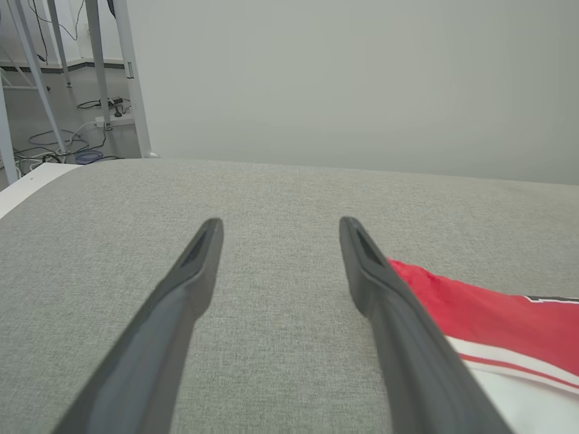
**Question:** Would you say the point at (x=366, y=370) or the point at (x=313, y=249) is farther from the camera?
**Answer:** the point at (x=313, y=249)

